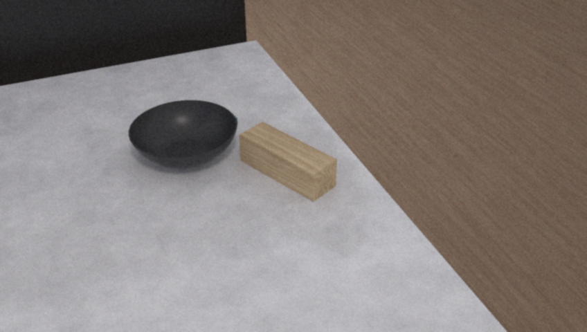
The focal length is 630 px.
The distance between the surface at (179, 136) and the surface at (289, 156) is 10.1 inches.
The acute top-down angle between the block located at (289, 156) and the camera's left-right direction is 43°.
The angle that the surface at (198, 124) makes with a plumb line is 49°.
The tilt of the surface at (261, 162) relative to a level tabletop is 90°.
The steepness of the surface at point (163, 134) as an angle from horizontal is 36°.
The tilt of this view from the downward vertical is 54°.
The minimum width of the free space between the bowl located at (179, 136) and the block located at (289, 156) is 0.3 inches.
